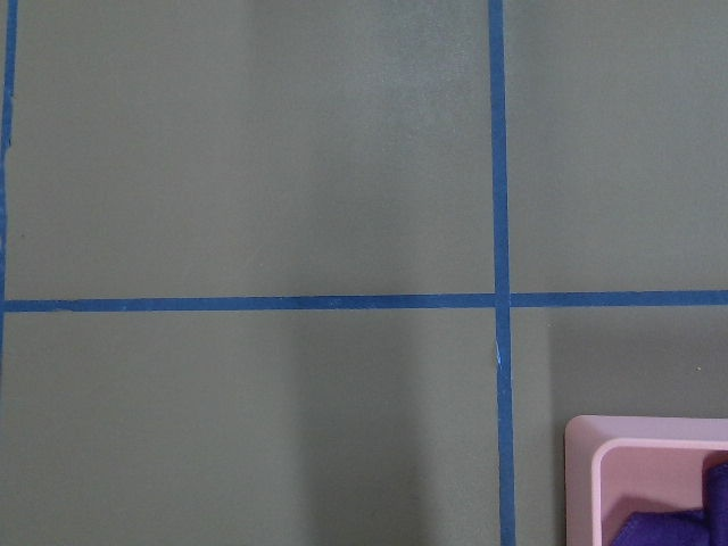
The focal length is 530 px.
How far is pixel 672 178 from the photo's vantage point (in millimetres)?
361

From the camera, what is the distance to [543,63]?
14.91 inches

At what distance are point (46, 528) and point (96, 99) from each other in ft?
1.133

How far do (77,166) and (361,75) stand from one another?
0.241 meters

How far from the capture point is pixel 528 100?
379mm

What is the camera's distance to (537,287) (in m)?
0.370

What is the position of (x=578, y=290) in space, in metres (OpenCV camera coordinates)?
(0.148, 0.013, 0.366)

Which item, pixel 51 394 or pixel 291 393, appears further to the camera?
pixel 51 394

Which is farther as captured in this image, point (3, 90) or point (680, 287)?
point (3, 90)

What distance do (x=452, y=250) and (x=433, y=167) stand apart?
63 millimetres

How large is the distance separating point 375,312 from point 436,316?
44 mm

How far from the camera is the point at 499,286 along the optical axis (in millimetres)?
374

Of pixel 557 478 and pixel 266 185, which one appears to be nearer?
pixel 557 478

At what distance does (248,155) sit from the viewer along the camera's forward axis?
40.7 cm

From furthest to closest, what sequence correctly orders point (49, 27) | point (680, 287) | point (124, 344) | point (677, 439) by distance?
point (49, 27) → point (124, 344) → point (680, 287) → point (677, 439)

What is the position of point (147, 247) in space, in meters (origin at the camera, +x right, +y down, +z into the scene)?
(-0.172, -0.019, 0.415)

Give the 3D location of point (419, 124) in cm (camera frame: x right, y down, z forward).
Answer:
(4.0, -10.9, 38.9)

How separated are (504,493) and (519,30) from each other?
331 mm

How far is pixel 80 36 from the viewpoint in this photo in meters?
0.435

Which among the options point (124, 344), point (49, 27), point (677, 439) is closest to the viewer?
point (677, 439)

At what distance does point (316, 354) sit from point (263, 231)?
102 mm

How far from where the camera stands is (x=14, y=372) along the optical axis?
0.425 meters

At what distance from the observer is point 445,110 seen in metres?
0.387
